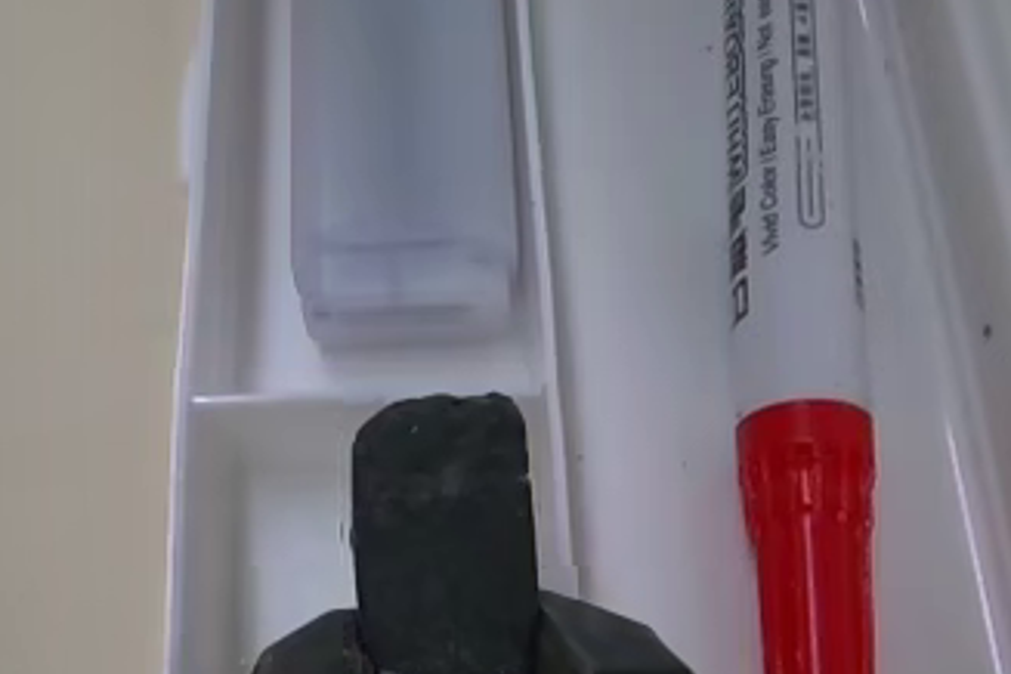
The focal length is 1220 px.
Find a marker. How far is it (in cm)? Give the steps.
Pixel: (793, 251)
Opposite edges: (730, 261), (857, 254)
Size in the image = sqrt((857 - 730)**2 + (261 - 254)**2) = 127 px
Actual size ~ 1.3 cm
Distance = focal length * actual size / size in the image = 1220 * 1.3 / 127 = 12.5 cm
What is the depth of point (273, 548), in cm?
13.2
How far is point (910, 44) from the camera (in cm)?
14.9
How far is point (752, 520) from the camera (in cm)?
12.5
